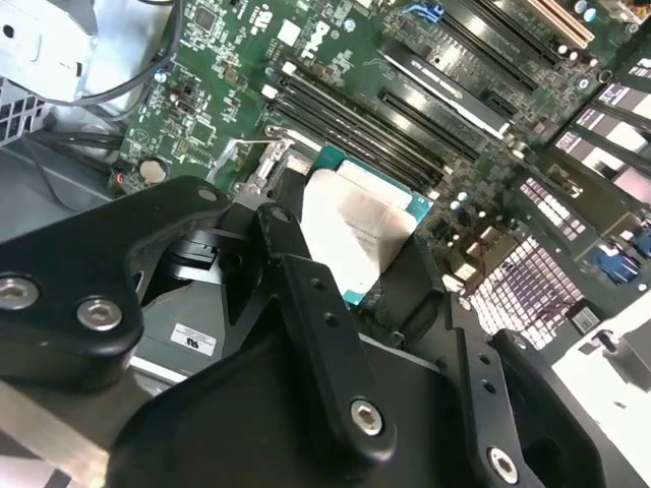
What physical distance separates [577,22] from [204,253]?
0.294m

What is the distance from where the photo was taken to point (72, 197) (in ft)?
1.038

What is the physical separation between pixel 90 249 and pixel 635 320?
25.3 centimetres

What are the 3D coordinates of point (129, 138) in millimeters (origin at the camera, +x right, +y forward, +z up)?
(-155, 318, 82)

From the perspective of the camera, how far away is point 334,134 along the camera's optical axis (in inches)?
12.35

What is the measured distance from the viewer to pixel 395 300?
0.142 meters

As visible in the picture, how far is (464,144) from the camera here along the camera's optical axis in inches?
12.38

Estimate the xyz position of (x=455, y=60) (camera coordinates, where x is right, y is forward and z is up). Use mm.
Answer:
(94, 286, 130)

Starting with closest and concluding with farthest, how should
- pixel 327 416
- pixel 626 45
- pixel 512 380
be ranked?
pixel 327 416, pixel 512 380, pixel 626 45

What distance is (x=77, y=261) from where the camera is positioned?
0.067 m

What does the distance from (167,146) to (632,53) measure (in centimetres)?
35.1

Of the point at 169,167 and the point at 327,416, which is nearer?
the point at 327,416

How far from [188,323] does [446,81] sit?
23.2cm

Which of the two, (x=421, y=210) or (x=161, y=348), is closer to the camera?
(x=421, y=210)

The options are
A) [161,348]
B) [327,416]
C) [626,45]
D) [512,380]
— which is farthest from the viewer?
[626,45]

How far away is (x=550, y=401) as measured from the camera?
0.312 feet

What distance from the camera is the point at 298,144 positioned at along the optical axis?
31.6cm

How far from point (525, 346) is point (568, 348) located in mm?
145

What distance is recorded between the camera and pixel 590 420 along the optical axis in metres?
0.091

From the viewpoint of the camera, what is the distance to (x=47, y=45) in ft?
0.684

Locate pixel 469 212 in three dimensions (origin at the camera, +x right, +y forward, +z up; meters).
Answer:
(0.126, 0.348, 0.025)

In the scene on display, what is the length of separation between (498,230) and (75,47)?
32.3 cm

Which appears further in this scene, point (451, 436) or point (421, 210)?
point (421, 210)
